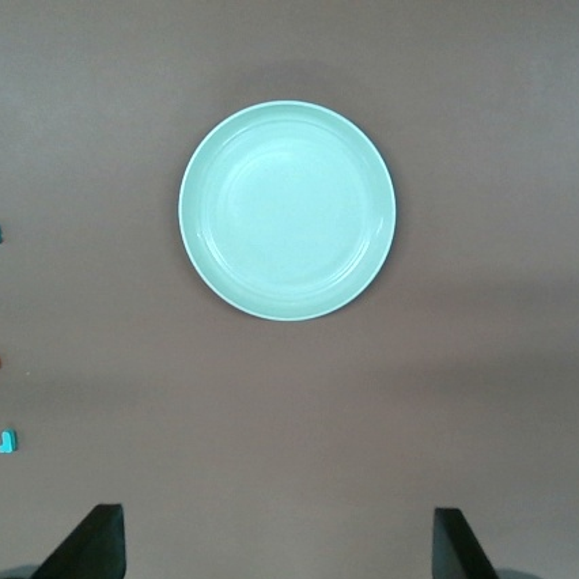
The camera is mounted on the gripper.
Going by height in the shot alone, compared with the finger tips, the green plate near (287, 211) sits higher.
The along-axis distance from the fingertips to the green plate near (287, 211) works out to 355 millimetres.
